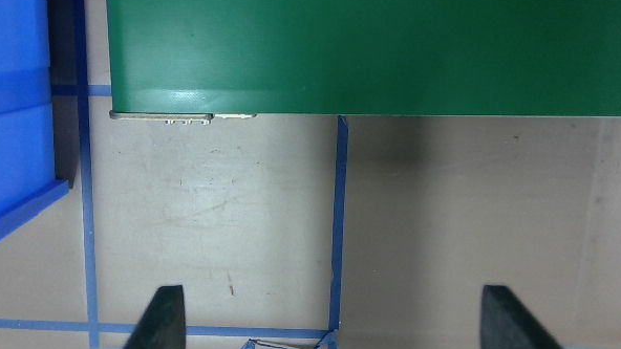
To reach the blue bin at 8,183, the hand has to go left.
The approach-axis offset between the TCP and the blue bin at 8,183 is 21.7 cm.
